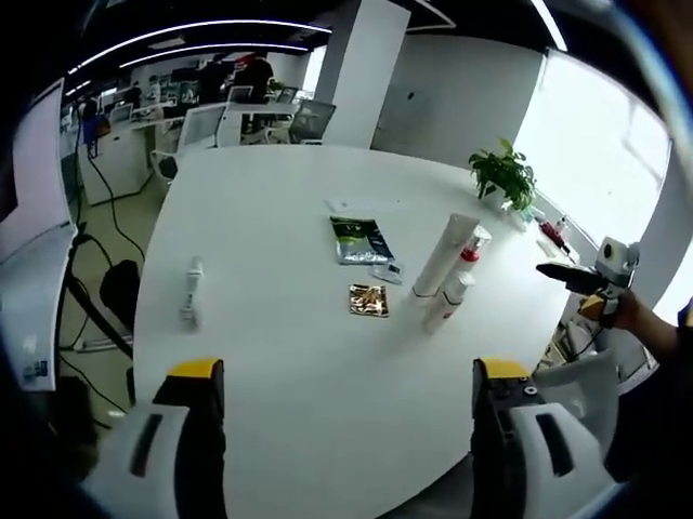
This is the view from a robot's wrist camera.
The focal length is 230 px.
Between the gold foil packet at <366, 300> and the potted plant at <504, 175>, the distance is 0.936m.
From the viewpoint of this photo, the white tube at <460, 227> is 0.283m away.
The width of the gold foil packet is 0.062m.
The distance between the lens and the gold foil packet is 0.377m.
